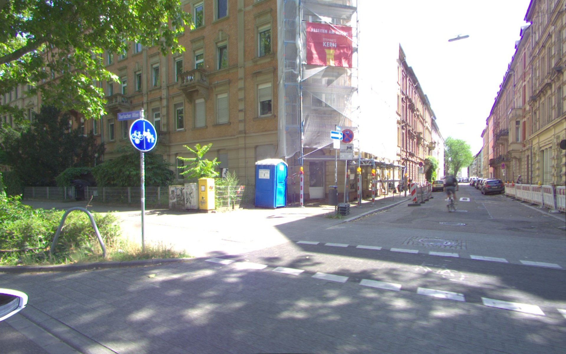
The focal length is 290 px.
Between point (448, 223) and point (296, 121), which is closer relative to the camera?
point (448, 223)

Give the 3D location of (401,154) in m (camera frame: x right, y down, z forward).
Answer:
(13.78, -3.14, 33.76)

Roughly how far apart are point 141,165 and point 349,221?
36.9ft

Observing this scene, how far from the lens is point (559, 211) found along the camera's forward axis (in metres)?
12.1

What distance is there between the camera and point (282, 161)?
45.3ft

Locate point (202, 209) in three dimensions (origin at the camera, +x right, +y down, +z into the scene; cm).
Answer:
(-336, 108, 1197)

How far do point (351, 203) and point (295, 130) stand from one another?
5.42 m

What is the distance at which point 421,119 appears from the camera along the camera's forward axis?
52.1m

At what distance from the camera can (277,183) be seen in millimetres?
13476

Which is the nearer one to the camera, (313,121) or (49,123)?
(313,121)

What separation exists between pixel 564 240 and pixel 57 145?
2821cm

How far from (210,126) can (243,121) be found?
322 centimetres

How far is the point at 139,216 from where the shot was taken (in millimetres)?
11224

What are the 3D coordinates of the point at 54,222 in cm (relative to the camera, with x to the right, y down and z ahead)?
(-478, 81, 603)

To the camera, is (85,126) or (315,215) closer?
(315,215)

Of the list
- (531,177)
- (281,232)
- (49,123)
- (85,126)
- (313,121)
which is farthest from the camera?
(85,126)

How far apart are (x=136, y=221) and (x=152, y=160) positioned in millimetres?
6137

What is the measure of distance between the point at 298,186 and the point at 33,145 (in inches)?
802

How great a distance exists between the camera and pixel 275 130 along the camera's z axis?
1745 centimetres

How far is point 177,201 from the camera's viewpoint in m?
12.7

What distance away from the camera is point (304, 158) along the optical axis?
14.4 meters

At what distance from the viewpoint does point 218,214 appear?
1126 cm

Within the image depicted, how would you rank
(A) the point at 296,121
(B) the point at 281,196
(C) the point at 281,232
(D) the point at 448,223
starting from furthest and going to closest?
1. (A) the point at 296,121
2. (B) the point at 281,196
3. (D) the point at 448,223
4. (C) the point at 281,232
